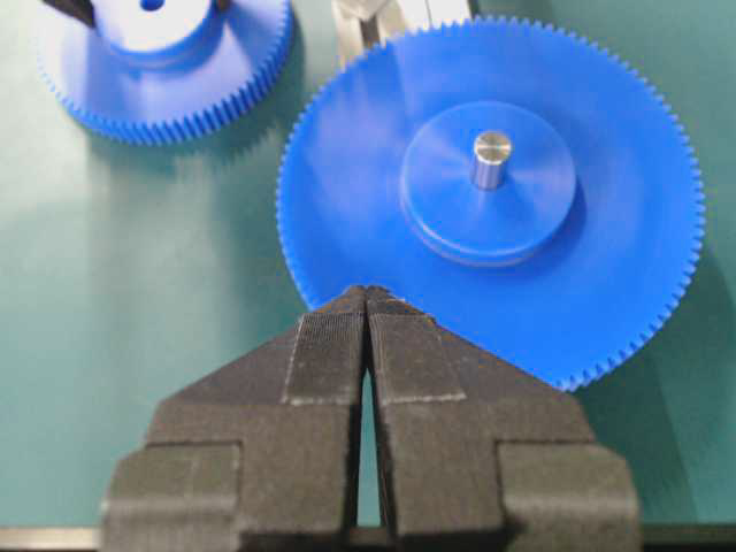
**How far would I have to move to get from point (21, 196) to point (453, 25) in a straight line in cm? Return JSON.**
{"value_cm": 19.5}

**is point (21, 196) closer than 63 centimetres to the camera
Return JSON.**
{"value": true}

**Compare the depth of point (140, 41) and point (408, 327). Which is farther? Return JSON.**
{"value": "point (140, 41)"}

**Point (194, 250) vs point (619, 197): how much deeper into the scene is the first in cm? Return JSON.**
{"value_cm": 5.8}

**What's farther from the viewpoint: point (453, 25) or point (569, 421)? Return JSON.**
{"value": "point (453, 25)"}

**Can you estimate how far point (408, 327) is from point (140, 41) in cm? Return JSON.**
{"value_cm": 24.8}

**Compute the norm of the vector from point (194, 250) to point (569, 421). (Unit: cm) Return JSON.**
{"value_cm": 24.1}

